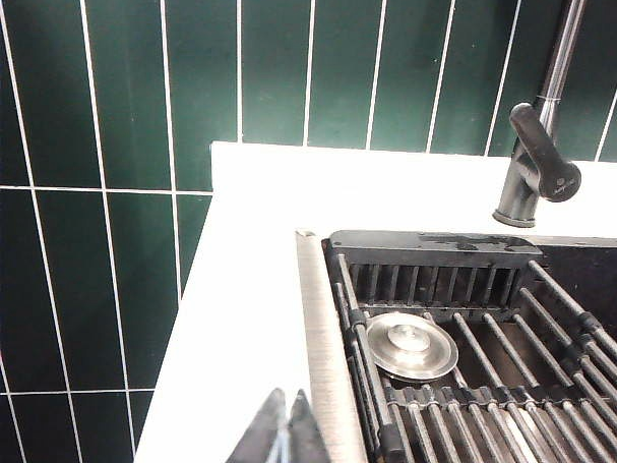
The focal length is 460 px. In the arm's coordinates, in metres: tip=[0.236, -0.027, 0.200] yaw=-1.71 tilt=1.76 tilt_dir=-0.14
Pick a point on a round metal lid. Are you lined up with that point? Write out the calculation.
Round metal lid: at (412, 346)
Going straight down, the gripper lands: below the image
Error right in the image ≈ 0.083 m
Error up in the image ≈ 0.262 m
Image right, in the arm's axes = (cos(yaw), sin(yaw)) = (cos(-1.71), sin(-1.71)) = (-0.139, -0.990)
Image up, in the arm's axes = (-sin(yaw), cos(yaw)) = (0.990, -0.139)
Move = error right * image right + error up * image up = 0.083 * (-0.139, -0.990) + 0.262 * (0.990, -0.139) = (0.248, -0.119) m
Target = tip + move = (0.236, -0.027) + (0.248, -0.119) = (0.484, -0.146) m
Length of the move = sqrt(0.248^2 + (-0.119)^2) = 0.275 m
Lined up (within 0.02 m)? 0.275 >= 0.02, so no
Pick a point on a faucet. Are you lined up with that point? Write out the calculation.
Faucet: at (539, 158)
Going straight down, the gripper lands: below the image
Error right in the image ≈ 0.205 m
Error up in the image ≈ 0.362 m
Image right, in the arm's axes = (cos(yaw), sin(yaw)) = (cos(-1.71), sin(-1.71)) = (-0.139, -0.990)
Image up, in the arm's axes = (-sin(yaw), cos(yaw)) = (0.990, -0.139)
Move = error right * image right + error up * image up = 0.205 * (-0.139, -0.990) + 0.362 * (0.990, -0.139) = (0.330, -0.253) m
Target = tip + move = (0.236, -0.027) + (0.330, -0.253) = (0.566, -0.280) m
Length of the move = sqrt(0.330^2 + (-0.253)^2) = 0.416 m
Lined up (within 0.02 m)? 0.416 >= 0.02, so no
